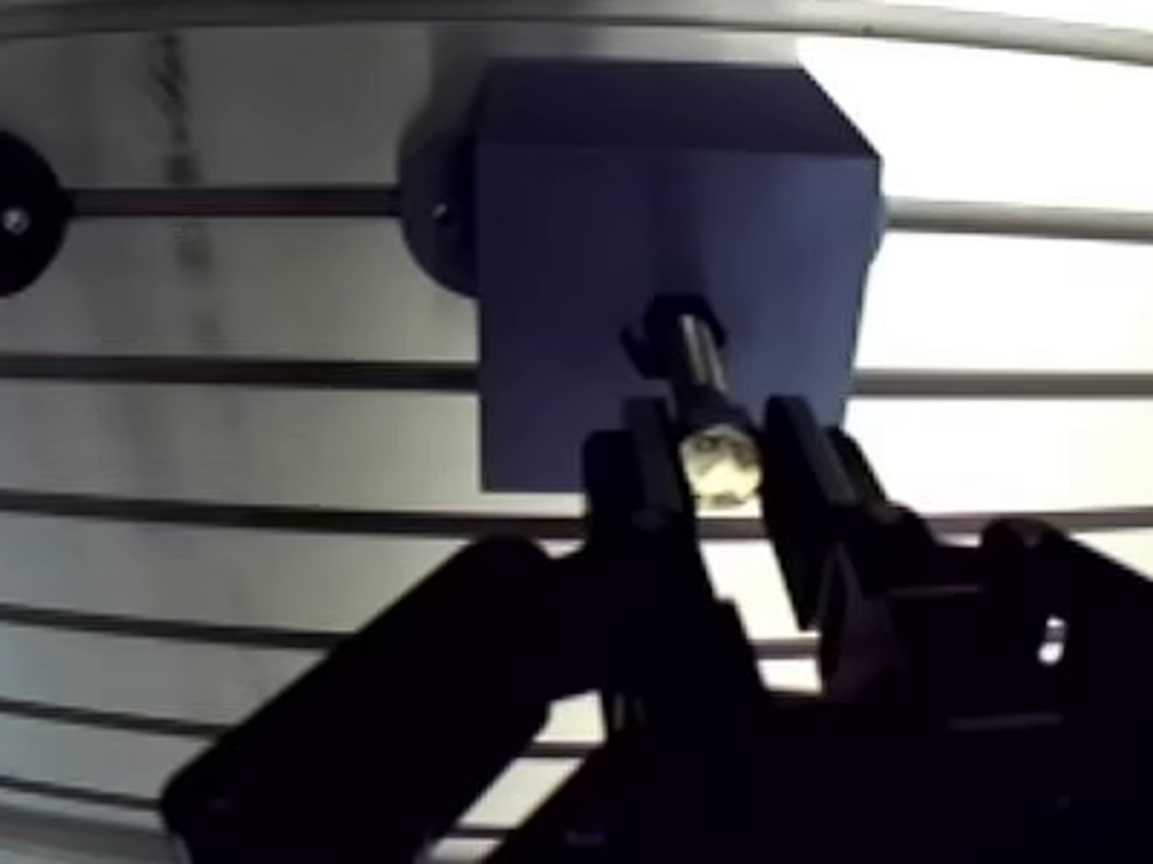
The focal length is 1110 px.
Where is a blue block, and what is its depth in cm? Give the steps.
Pixel: (673, 174)
Opposite edges: (479, 276), (866, 276)
Apparent size = 866 − 479 = 387 px
Real size ≈ 7.3 cm
Distance from the camera = focal length × real size ÷ apparent size = 1110 × 7.3 ÷ 387 = 20.9 cm
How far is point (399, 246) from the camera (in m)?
0.28
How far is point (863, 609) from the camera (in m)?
0.12
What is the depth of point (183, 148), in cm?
26.7
